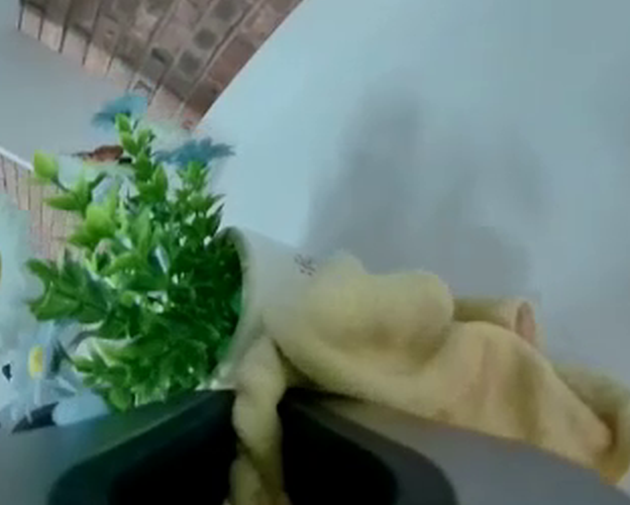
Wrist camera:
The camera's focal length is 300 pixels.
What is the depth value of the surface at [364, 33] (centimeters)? 34.7 centimeters
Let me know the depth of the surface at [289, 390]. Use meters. 0.101 meters
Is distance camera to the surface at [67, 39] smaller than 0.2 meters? no
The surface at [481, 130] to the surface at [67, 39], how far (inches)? 29.3 inches
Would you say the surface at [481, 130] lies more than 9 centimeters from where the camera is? yes
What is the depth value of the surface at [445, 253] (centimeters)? 16.2 centimeters
